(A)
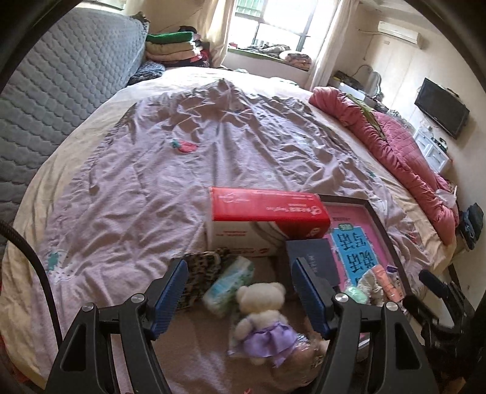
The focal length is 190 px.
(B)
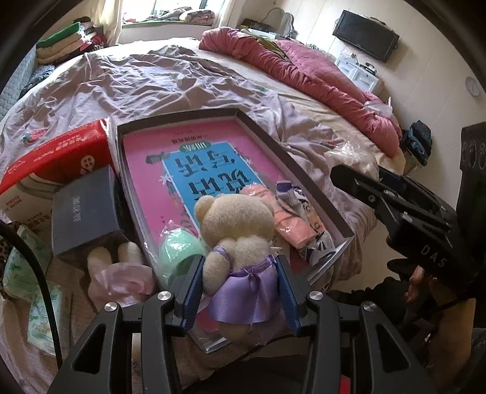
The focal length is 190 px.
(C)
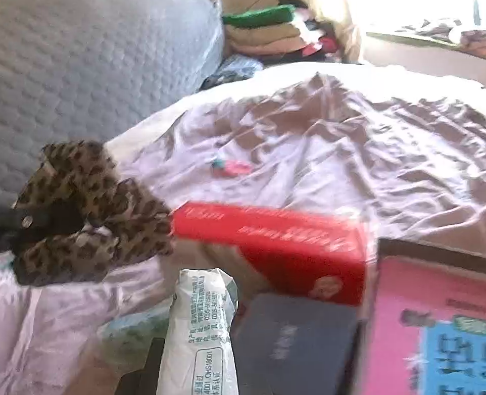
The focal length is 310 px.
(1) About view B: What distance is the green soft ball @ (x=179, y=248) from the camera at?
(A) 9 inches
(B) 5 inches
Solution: (B)
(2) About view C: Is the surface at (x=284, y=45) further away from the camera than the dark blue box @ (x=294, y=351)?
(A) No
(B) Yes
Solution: (B)
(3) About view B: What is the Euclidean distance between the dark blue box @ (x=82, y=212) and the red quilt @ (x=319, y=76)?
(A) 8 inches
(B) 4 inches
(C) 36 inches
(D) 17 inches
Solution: (C)
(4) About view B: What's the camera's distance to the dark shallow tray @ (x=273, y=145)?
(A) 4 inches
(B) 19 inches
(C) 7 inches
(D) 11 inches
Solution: (D)
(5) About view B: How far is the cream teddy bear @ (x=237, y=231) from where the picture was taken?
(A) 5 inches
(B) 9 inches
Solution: (A)
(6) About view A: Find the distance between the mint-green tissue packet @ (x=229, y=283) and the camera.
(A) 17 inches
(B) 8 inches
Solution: (B)
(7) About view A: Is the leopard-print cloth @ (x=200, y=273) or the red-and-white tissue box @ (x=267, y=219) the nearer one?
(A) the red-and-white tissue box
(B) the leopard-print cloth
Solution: (B)
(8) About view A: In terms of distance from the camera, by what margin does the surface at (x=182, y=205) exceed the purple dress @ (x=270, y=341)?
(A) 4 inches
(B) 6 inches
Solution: (B)
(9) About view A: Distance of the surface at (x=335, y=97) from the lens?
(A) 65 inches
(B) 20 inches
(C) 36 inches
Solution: (C)
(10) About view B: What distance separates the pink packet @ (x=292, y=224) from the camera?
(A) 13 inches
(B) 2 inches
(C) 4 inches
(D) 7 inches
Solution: (D)
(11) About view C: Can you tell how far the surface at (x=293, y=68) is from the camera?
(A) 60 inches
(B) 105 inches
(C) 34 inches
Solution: (A)
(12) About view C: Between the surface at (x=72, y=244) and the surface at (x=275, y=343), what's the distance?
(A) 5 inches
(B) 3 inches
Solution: (A)
